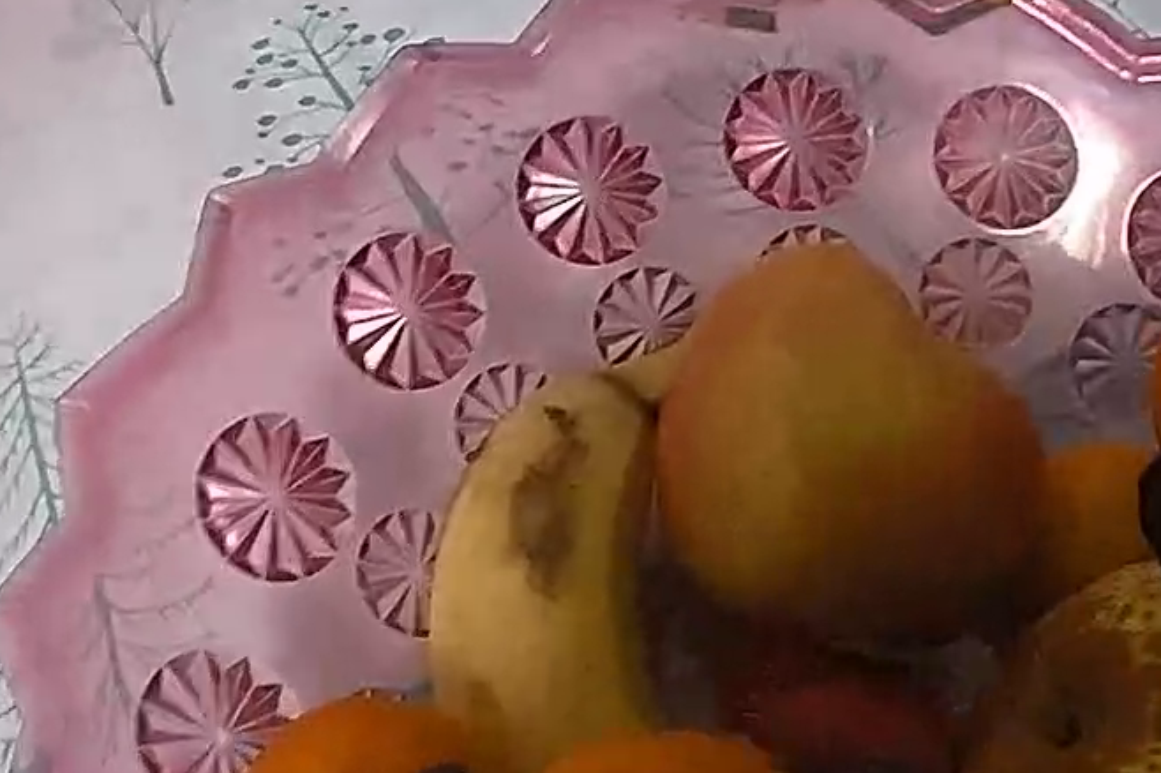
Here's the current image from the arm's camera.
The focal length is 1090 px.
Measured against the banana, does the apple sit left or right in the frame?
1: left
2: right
2: right
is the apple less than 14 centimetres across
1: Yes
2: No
1: Yes
